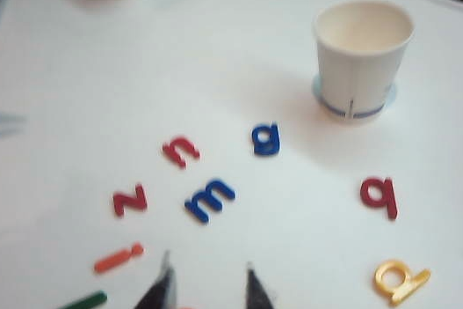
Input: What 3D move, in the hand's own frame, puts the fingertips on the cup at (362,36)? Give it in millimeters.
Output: 101 mm to the right, 35 mm down, 263 mm forward.
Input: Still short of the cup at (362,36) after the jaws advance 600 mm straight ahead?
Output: No.
